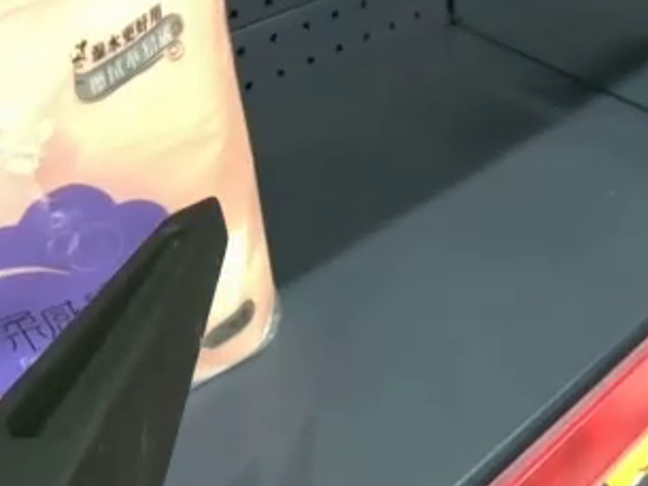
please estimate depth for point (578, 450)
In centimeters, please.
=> 27.0 cm.
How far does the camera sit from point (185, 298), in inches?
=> 4.5 in.
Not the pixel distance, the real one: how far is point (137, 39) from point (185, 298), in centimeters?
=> 10.6 cm.
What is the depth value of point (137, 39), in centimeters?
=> 19.6 cm.
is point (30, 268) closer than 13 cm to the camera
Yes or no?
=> No.
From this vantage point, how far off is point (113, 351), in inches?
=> 3.8 in.
